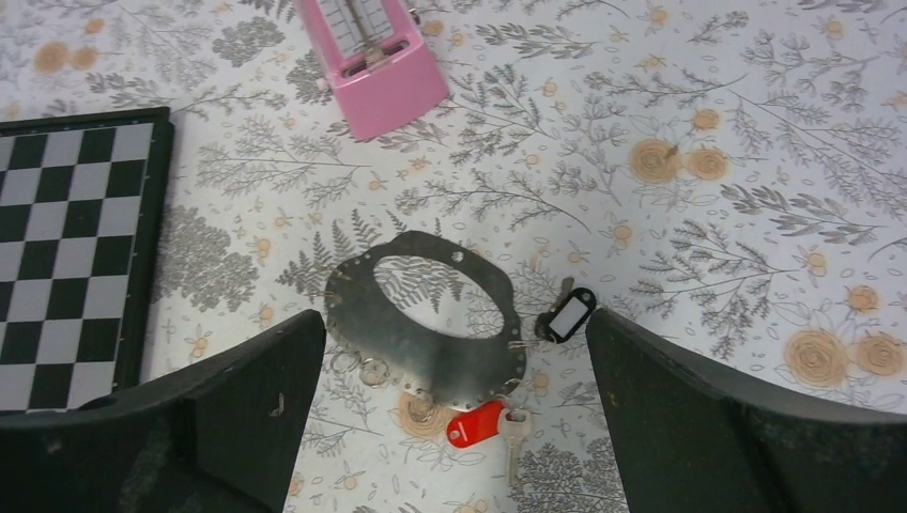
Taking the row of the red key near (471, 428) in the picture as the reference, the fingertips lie above it.
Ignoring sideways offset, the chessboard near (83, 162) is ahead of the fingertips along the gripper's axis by 10.0 inches.
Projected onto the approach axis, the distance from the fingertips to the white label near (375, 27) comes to 10.2 inches.
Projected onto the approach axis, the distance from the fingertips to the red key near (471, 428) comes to 1.6 inches.
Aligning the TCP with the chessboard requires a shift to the left.
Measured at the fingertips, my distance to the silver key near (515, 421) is 8.4 inches.
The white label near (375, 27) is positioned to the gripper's left.
